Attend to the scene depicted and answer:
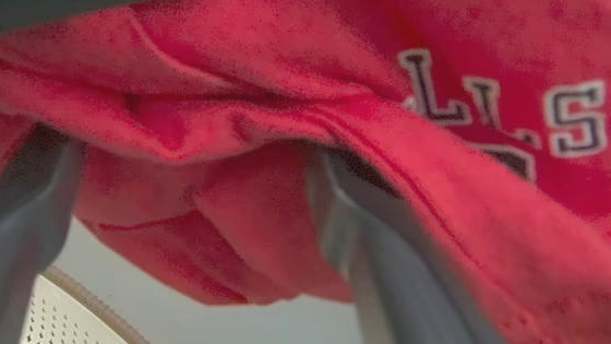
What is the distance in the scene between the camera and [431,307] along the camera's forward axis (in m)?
0.07

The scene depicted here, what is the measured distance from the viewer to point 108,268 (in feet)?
2.07

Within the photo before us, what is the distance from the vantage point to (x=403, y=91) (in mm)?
90

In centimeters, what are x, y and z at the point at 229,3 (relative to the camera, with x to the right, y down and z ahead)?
(-1.1, -2.4, 7.4)

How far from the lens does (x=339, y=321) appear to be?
0.70 metres

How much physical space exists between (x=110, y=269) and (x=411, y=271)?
61.6cm

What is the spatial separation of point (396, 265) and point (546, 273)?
1.23 inches

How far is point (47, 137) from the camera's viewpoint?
3.34 inches

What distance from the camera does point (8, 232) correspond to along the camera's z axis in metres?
0.07

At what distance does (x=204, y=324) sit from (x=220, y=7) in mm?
604

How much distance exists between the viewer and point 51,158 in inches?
3.20

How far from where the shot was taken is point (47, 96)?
7.7 centimetres

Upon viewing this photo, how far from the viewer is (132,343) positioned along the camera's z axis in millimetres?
440

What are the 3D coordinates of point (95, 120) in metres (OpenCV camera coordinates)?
(-0.032, -0.008, 0.078)

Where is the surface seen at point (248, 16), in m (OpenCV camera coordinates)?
(-0.008, -0.022, 0.075)
